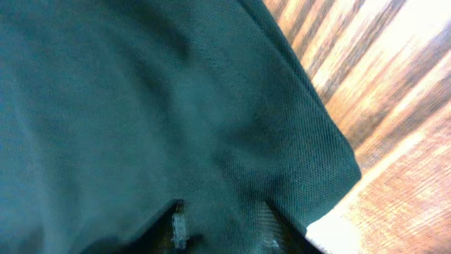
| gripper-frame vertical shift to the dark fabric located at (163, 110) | 35 millimetres up |
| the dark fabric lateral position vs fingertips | 27 millimetres to the left |
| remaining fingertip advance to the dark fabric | 24 millimetres |
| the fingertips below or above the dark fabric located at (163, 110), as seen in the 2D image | below |
